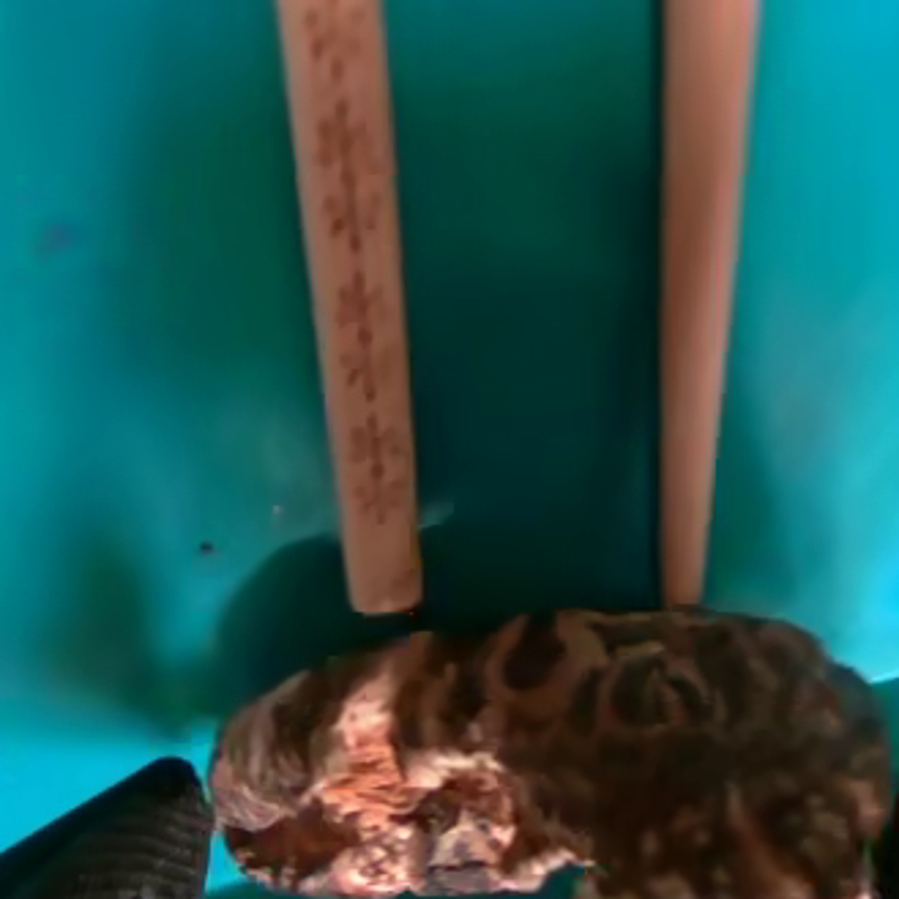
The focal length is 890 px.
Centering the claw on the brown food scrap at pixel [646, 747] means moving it 0.4 inches right and 0.7 inches up.
